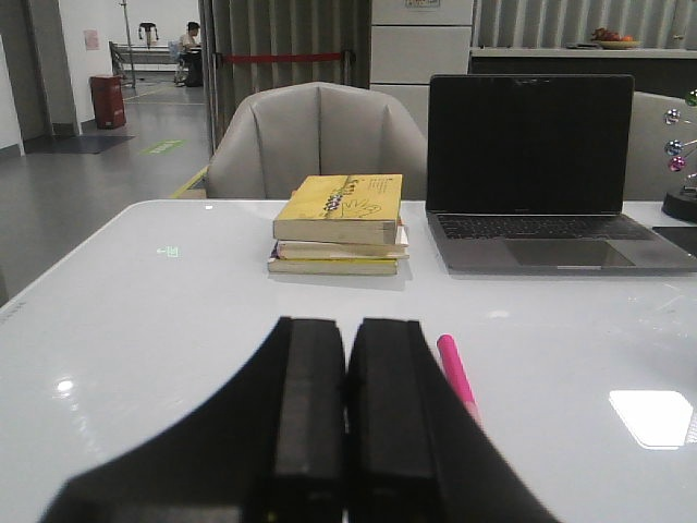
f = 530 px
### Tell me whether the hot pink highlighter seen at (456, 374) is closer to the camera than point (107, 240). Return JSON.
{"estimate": true}

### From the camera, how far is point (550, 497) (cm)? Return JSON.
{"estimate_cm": 33.1}

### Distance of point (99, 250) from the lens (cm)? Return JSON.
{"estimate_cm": 68.9}

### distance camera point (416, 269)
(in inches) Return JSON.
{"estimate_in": 25.4}

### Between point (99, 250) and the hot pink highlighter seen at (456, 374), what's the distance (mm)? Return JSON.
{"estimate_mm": 492}

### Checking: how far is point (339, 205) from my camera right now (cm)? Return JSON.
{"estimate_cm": 66.6}

